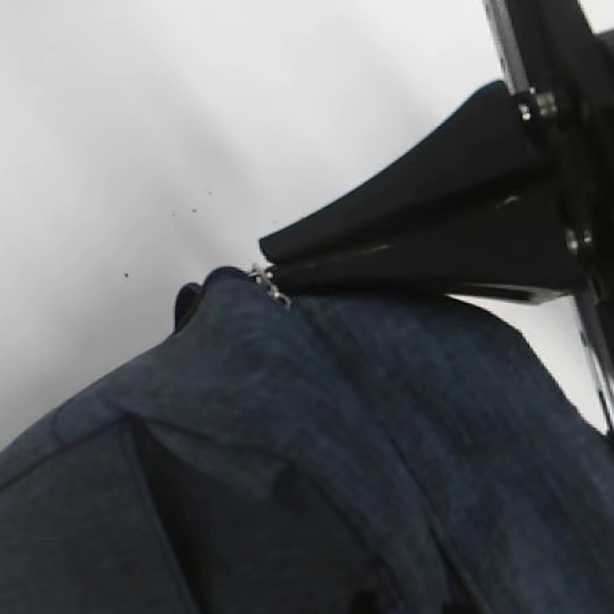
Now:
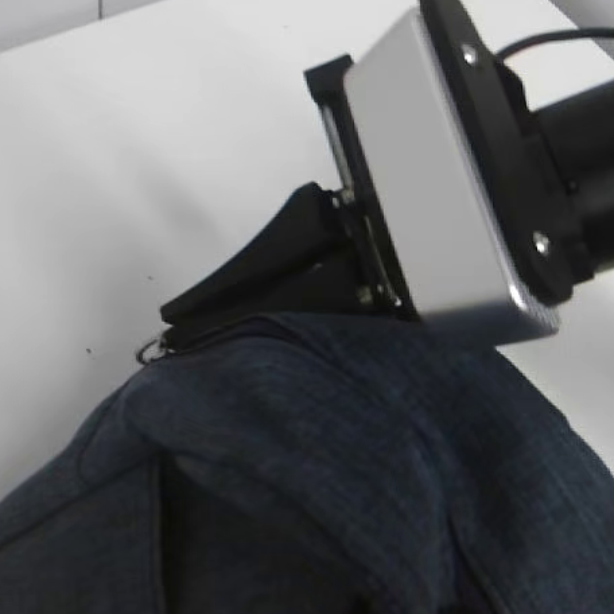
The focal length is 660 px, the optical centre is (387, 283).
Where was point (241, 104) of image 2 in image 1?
[288, 39]
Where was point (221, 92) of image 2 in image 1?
[269, 24]
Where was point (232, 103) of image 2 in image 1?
[279, 37]
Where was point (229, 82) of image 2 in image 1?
[278, 15]
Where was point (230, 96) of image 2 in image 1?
[278, 29]
